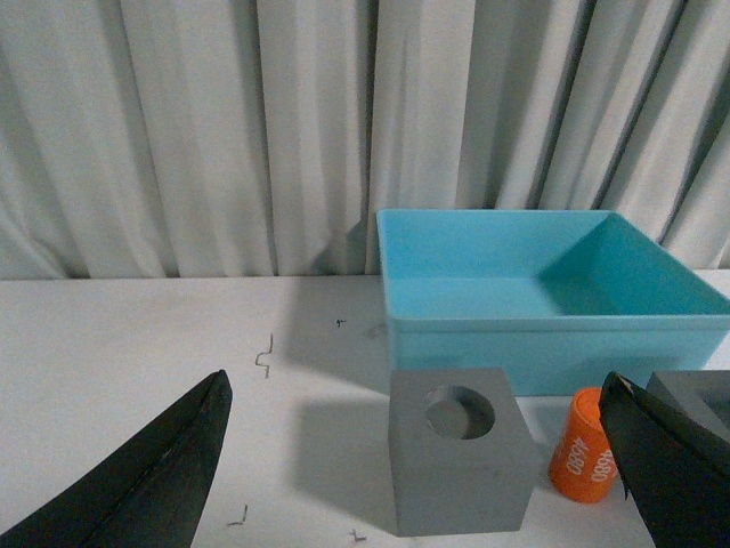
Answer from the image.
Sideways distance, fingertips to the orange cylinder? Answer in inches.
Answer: 6.0 inches to the right
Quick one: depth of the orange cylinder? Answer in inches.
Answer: 13.1 inches
